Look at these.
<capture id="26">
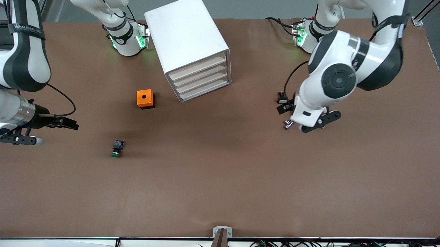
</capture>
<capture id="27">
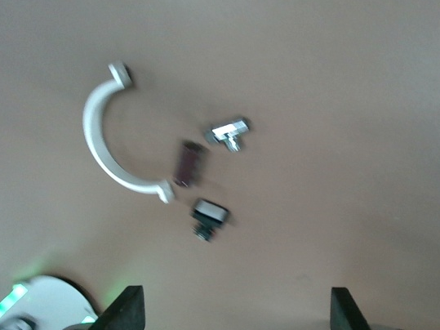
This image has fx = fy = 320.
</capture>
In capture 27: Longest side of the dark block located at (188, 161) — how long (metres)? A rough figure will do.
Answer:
0.06 m
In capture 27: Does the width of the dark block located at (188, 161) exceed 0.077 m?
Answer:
no
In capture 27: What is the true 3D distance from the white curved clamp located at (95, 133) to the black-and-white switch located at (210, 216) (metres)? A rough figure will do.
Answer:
0.21 m
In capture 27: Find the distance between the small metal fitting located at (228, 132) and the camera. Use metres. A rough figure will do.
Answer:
0.41 m
